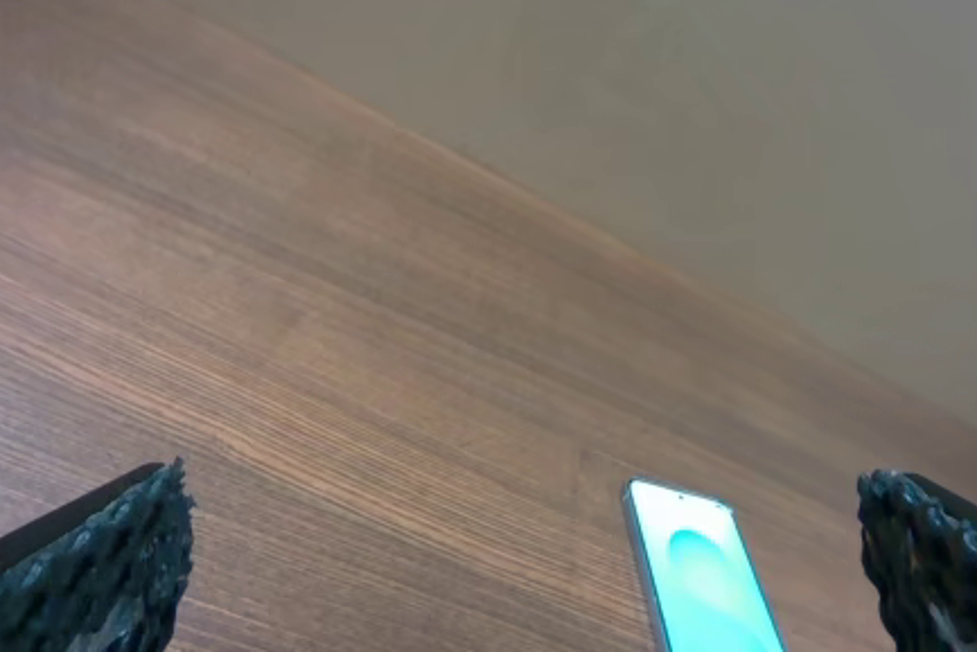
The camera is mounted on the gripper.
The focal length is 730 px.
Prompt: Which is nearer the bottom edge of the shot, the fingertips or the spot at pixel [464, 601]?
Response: the spot at pixel [464, 601]

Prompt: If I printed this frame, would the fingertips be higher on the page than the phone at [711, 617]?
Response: yes

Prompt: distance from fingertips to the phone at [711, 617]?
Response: approx. 28.7 cm

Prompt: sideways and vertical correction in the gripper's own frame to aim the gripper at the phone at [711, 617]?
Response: 7.9 cm to the right and 22.8 cm down

